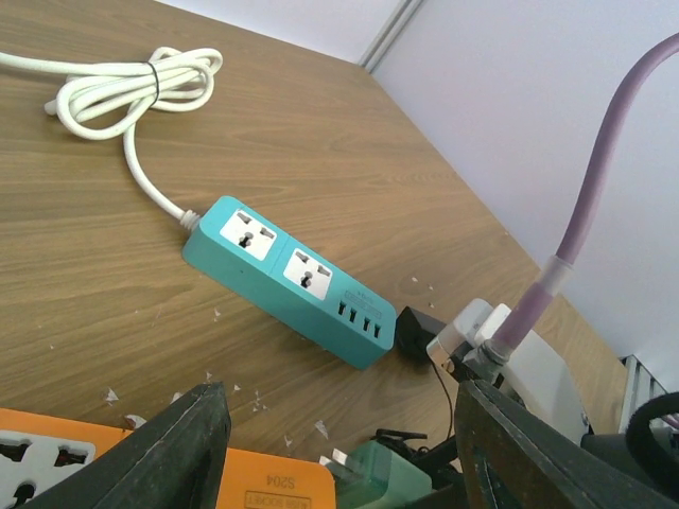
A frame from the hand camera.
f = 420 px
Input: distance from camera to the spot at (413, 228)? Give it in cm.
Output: Its depth is about 50.3 centimeters.
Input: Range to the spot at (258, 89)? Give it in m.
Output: Maybe 0.496 meters.
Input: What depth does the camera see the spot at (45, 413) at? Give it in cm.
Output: Its depth is about 18.2 centimeters.
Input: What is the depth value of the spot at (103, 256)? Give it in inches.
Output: Maybe 9.7 inches.
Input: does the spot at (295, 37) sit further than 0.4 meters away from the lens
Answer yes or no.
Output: yes
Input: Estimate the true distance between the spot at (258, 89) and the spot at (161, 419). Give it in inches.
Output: ~19.0 inches
